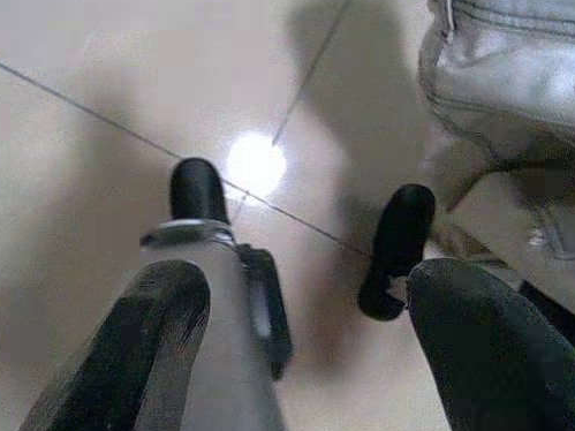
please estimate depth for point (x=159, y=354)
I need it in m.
0.068 m
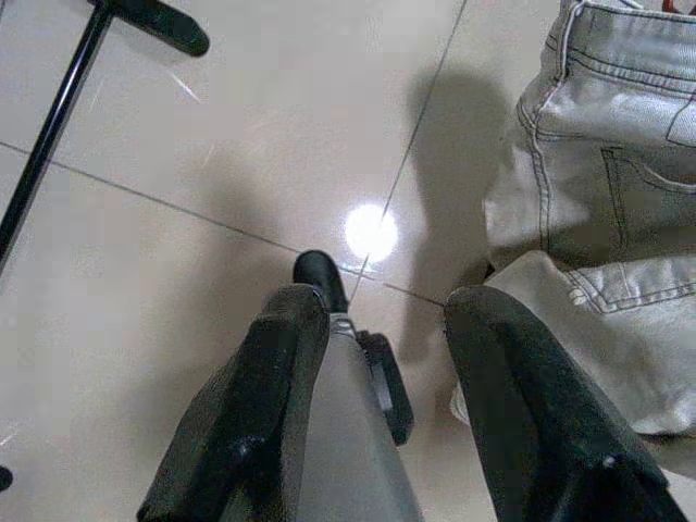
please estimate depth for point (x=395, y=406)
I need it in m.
0.274 m
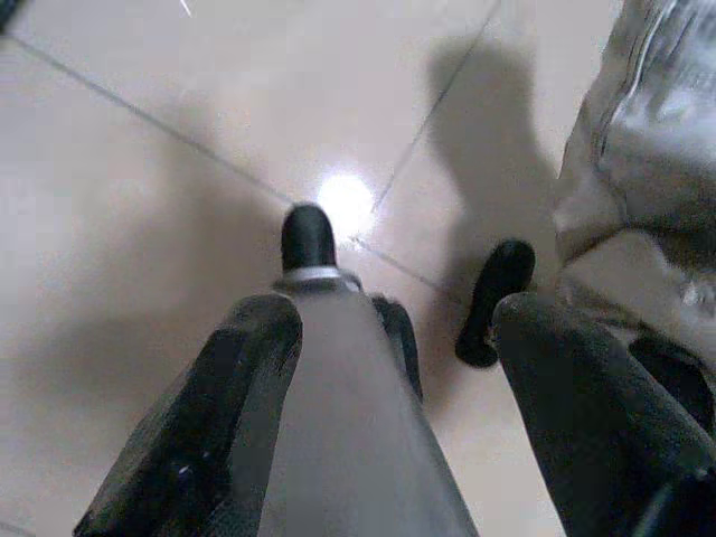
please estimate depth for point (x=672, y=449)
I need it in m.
0.058 m
